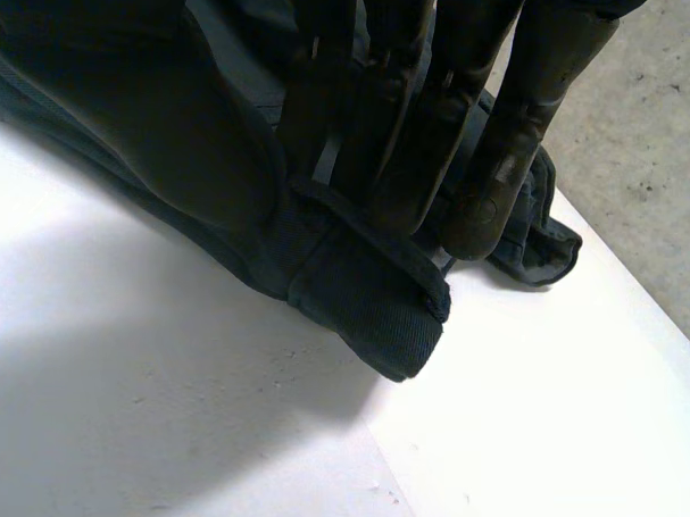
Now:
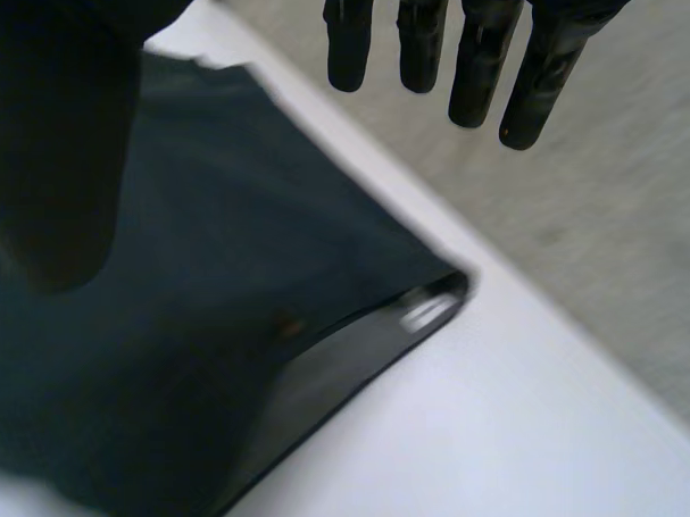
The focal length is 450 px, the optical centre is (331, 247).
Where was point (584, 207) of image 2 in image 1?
out of view
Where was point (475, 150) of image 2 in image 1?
[571, 90]
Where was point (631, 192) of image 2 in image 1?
out of view
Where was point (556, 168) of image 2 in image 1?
[665, 115]
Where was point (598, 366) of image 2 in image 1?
[676, 340]
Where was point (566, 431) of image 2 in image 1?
[637, 385]
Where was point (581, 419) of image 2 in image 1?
[654, 380]
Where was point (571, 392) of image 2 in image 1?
[645, 352]
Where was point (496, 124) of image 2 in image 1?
[601, 61]
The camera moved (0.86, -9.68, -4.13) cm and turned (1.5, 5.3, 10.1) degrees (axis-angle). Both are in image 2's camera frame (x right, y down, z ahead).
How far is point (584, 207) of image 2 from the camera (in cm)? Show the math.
Match in image 1: out of view, so can't triangulate
Estimated depth ≈ 58.9 cm
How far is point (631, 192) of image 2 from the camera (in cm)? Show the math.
Match in image 1: out of view, so can't triangulate
Estimated depth ≈ 55.7 cm
